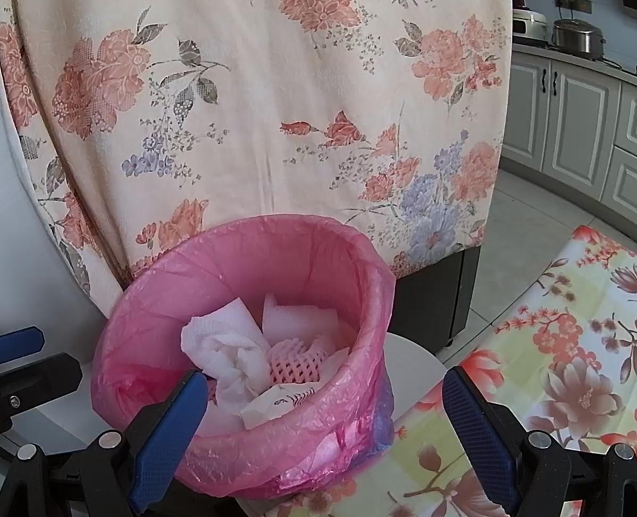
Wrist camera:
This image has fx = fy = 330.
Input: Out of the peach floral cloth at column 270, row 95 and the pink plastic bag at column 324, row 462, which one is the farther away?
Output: The peach floral cloth.
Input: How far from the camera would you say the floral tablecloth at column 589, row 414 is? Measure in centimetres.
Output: 16.9 centimetres.
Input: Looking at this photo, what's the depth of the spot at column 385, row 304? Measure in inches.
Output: 8.2 inches.
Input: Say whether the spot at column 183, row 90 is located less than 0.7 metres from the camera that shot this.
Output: Yep.
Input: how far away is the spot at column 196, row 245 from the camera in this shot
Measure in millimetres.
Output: 323 millimetres.
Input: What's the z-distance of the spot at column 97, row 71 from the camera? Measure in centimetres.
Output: 19.1 centimetres.
